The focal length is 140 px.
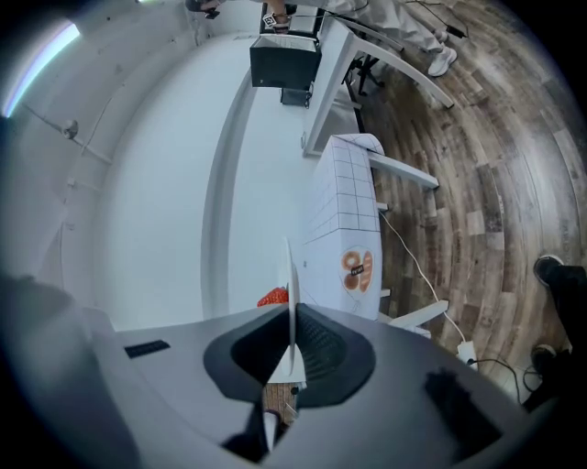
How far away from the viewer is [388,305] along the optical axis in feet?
3.085

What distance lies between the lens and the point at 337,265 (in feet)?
1.393

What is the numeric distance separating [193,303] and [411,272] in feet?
5.375

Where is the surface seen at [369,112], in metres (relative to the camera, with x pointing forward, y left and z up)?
(1.132, -0.838, 1.348)

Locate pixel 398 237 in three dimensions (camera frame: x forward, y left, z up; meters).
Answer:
(0.931, -0.817, -0.035)

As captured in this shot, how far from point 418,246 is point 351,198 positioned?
751 mm

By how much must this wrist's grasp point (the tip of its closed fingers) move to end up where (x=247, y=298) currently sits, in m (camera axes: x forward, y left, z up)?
(0.883, 0.354, -0.453)

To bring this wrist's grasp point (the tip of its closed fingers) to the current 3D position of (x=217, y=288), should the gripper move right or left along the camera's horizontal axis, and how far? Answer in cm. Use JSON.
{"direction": "left", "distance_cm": 58.8}

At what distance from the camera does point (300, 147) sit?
1.203m

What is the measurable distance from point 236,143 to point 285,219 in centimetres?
88.4

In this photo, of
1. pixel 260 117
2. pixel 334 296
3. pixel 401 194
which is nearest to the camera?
pixel 334 296

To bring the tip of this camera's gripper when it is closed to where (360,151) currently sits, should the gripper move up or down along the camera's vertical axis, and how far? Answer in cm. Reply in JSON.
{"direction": "up", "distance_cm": 38.7}

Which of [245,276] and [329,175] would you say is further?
[245,276]

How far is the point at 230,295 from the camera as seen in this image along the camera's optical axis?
3.203ft

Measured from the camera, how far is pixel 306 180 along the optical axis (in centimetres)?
116.3

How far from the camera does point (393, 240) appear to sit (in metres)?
0.977

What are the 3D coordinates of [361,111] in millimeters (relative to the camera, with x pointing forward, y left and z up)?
(1246, -819, 1471)

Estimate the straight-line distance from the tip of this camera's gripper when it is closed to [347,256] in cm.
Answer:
34.4

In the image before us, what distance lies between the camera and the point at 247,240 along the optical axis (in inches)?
41.00

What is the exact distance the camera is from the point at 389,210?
103.2 centimetres

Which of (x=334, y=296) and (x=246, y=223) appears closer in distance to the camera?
(x=334, y=296)

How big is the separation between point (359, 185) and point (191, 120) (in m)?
1.761

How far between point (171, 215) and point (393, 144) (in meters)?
1.949

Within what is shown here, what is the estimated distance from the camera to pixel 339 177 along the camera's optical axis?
45.0cm

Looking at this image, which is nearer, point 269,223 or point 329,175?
point 329,175

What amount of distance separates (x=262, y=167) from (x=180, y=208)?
777mm

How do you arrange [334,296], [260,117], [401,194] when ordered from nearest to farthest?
[334,296]
[401,194]
[260,117]
